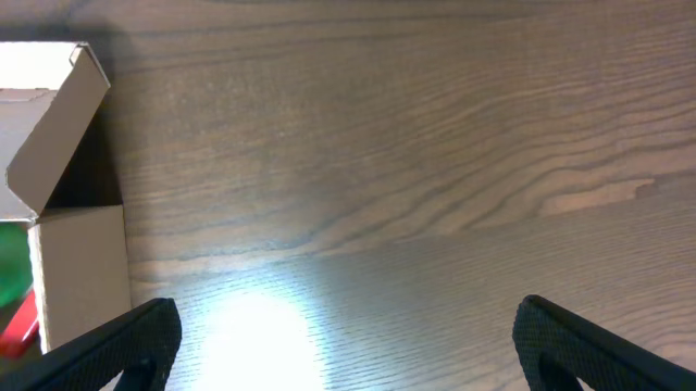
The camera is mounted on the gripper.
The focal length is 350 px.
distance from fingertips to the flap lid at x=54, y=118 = 26 centimeters
